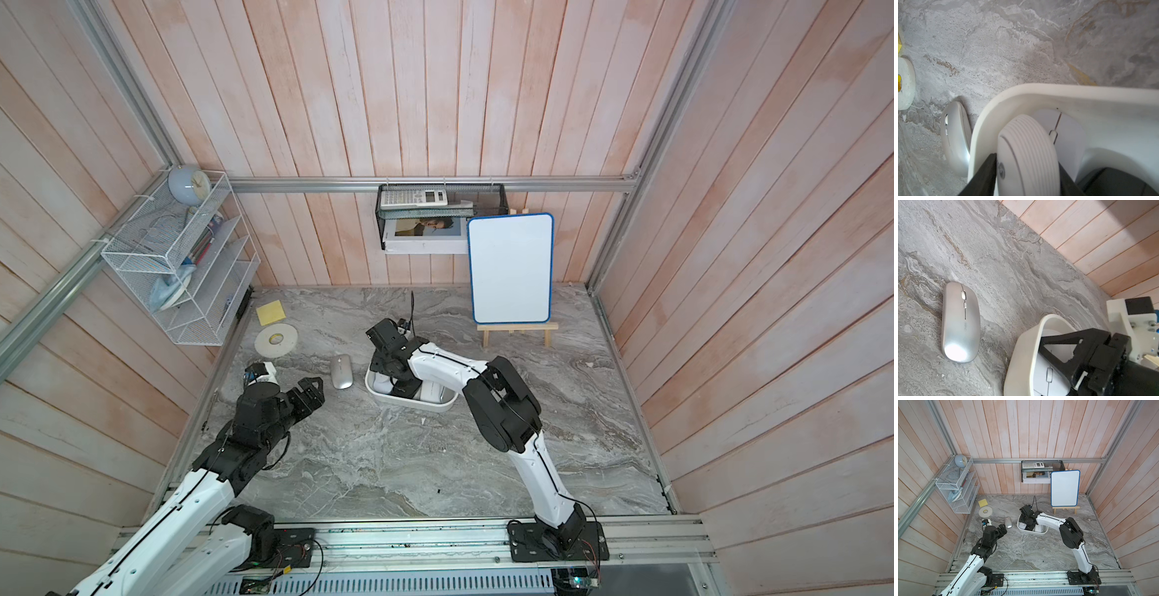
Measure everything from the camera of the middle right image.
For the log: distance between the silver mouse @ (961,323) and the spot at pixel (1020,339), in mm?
roughly 108 mm
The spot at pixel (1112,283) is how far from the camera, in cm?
roughly 71.8 cm
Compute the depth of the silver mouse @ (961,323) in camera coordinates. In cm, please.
roughly 23.8 cm
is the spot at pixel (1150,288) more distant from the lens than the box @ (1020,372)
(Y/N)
Y
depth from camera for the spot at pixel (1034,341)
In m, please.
roughly 0.264 m
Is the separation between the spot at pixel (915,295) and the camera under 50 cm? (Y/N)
Y
